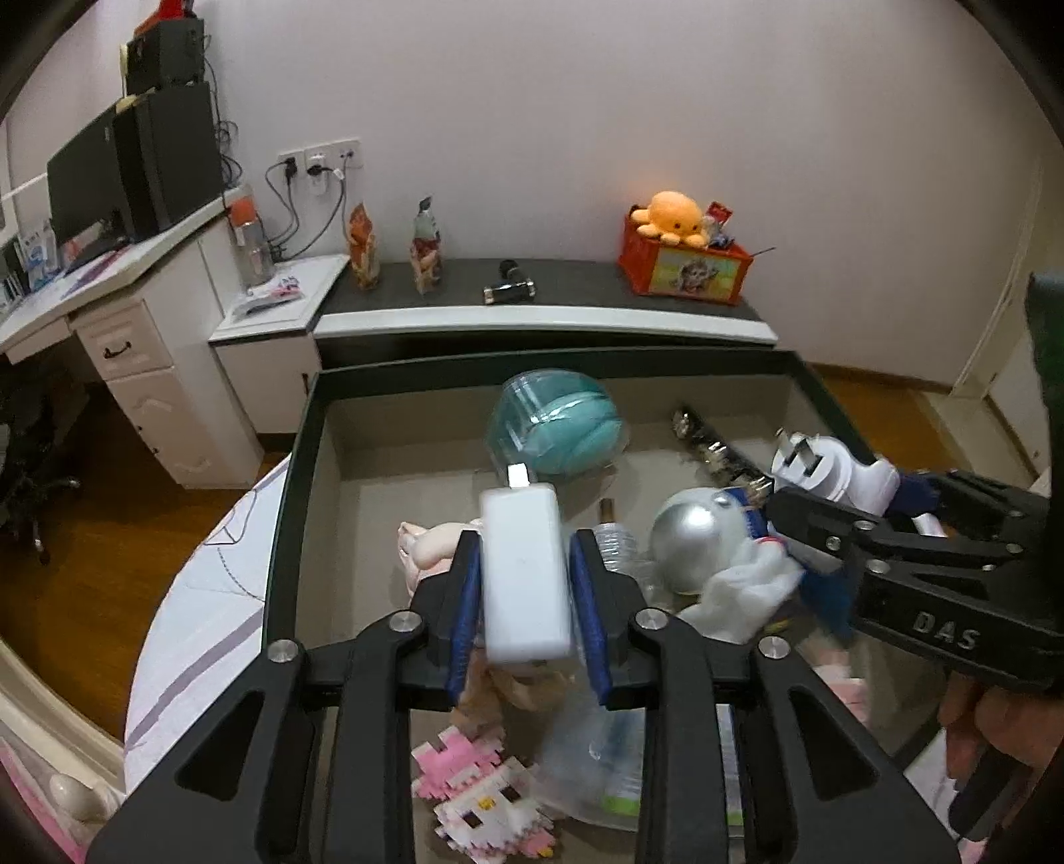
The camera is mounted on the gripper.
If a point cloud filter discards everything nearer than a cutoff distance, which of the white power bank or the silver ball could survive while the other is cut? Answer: The silver ball.
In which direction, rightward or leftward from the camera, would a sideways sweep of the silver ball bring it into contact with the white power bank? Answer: Leftward.
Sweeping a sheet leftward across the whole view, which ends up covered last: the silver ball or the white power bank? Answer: The white power bank.
